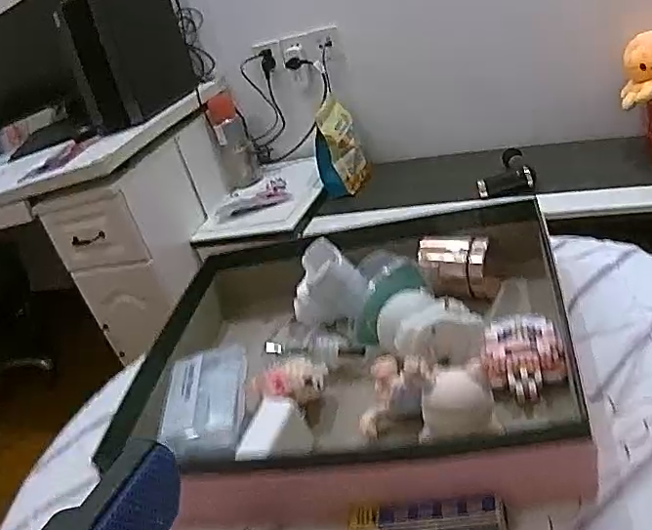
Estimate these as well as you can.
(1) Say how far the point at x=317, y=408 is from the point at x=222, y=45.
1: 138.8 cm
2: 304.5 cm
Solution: 1: 138.8 cm
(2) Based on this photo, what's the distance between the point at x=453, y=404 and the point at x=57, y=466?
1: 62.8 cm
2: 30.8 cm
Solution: 2: 30.8 cm
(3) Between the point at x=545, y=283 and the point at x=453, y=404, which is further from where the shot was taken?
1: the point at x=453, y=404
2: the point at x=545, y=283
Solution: 2: the point at x=545, y=283
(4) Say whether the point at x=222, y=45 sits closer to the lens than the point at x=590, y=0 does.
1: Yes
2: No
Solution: 2: No
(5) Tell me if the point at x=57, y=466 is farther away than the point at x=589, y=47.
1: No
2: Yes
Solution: 1: No
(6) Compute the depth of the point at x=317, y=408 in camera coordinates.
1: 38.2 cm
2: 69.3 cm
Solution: 1: 38.2 cm
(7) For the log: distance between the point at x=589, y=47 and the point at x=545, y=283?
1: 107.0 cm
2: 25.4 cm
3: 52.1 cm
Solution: 1: 107.0 cm
